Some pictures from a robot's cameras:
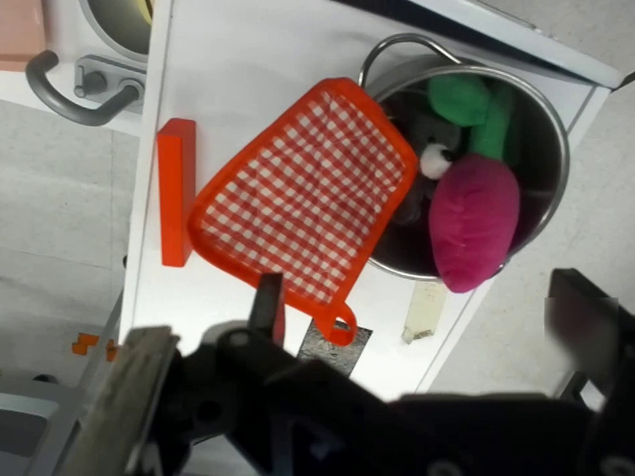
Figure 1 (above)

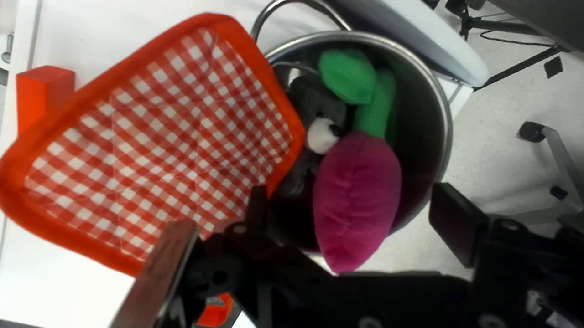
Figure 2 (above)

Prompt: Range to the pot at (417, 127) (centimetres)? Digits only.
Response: 18.8

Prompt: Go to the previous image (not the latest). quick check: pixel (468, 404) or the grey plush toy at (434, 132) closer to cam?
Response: pixel (468, 404)

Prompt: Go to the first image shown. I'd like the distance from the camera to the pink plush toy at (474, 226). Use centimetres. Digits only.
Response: 24.0

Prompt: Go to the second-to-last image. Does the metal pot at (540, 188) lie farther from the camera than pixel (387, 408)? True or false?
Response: True

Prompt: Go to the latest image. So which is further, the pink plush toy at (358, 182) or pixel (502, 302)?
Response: pink plush toy at (358, 182)

